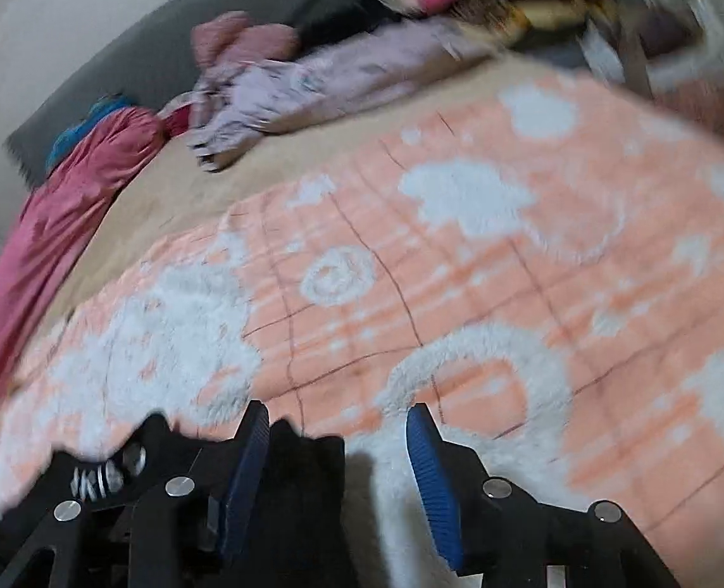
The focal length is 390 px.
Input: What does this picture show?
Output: A gripper with blue-padded fingers is held over a bed with a fuzzy orange and white blanket, with a black piece of fabric near the gripper and more cloth items piled in the background.
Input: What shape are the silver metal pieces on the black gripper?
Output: They are round.
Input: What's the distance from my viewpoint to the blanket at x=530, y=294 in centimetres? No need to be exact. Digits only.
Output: 21
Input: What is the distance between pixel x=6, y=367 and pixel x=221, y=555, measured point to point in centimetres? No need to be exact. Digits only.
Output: 81
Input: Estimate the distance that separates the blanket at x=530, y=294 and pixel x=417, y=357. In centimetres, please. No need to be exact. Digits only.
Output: 8
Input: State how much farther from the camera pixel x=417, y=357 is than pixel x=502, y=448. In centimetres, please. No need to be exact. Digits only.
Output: 5
